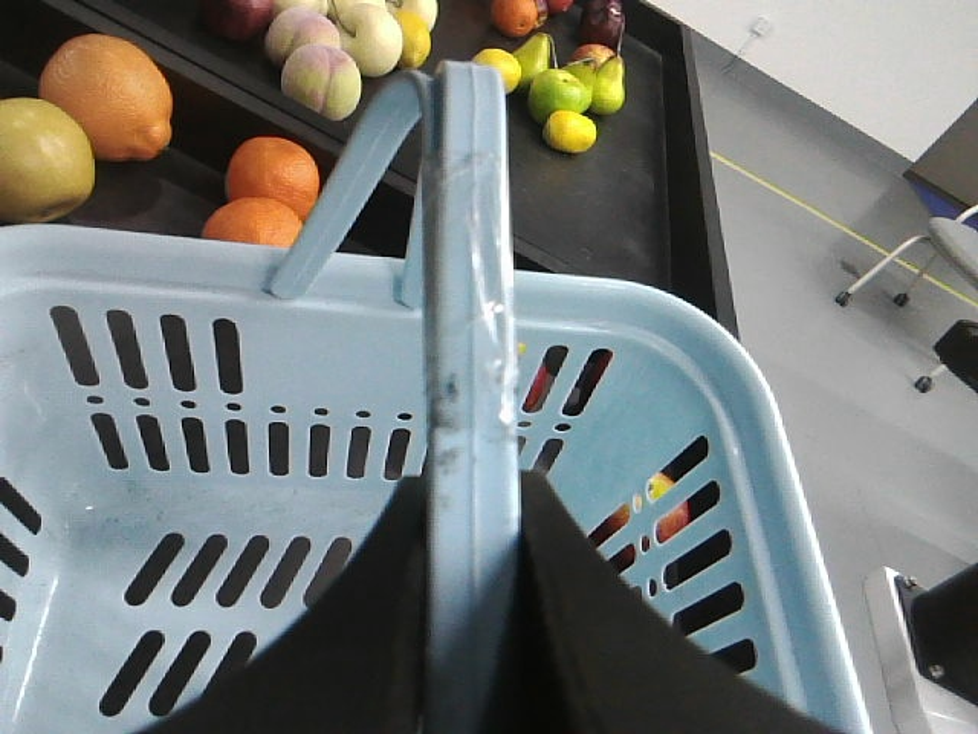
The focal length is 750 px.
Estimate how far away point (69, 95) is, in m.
0.560
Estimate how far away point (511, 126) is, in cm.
101.5
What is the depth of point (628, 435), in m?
0.292
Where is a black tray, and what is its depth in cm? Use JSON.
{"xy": [627, 210], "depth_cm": 100.0}
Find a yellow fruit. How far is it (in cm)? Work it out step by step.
Location: (569, 130)
Edge pixels: (544, 125), (594, 138)
Apparent span = sqrt((594 - 544)^2 + (138 - 125)^2) = 52 px
Actual span: about 7.1 cm
Depth = focal length * actual span / apparent span = 750 * 7.1 / 52 = 102.4 cm
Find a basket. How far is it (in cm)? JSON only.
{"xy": [208, 435], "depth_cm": 30.5}
